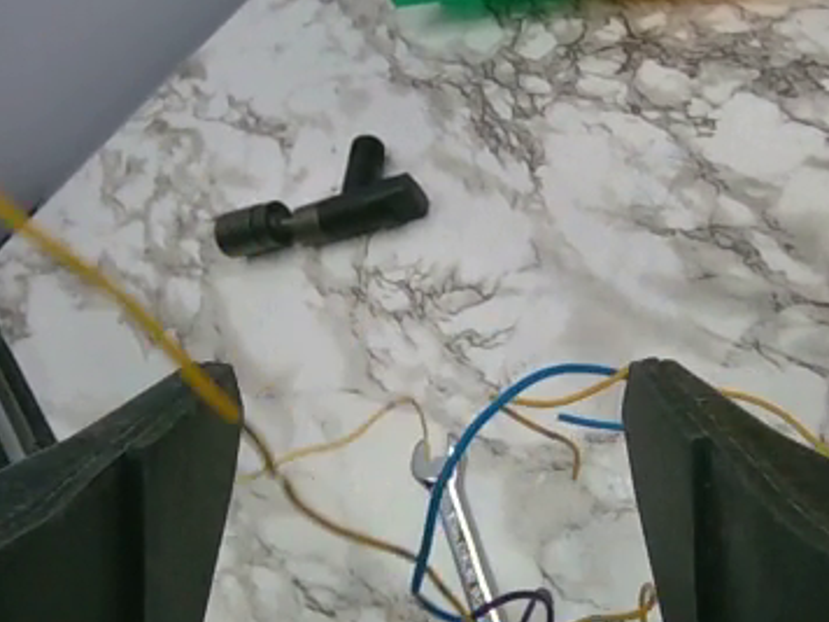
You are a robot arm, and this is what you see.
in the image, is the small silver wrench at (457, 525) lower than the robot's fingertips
yes
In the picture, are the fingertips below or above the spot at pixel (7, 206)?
below
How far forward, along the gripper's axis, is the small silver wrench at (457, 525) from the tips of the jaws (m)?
approximately 0.082 meters
